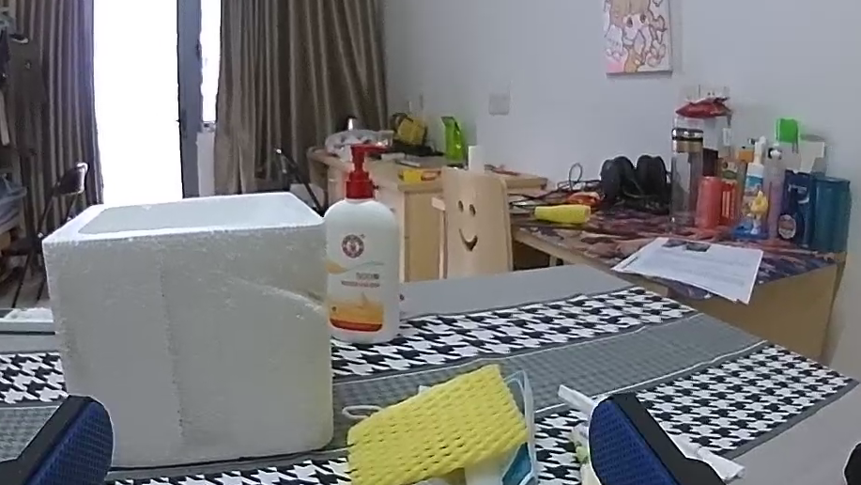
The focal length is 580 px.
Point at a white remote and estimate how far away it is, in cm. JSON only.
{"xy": [7, 320], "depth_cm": 57.2}
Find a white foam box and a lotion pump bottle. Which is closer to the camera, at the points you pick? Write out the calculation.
White foam box: at (191, 328), depth ≈ 33.7 cm
Lotion pump bottle: at (361, 258), depth ≈ 55.1 cm
Comparison: 33.7 < 55.1
Answer: white foam box
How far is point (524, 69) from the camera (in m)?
2.080
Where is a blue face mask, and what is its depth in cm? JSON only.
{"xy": [523, 462], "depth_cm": 32.5}
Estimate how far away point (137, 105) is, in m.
3.683
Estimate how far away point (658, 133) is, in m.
1.411
